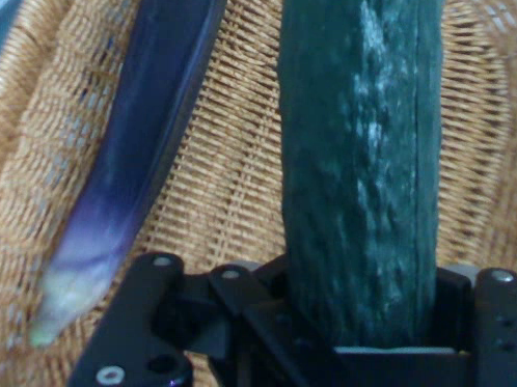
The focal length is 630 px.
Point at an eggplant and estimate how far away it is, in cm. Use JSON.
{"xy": [137, 138], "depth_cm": 27.9}
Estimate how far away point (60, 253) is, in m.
0.27
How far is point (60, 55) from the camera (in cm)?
28.2
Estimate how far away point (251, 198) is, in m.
0.30
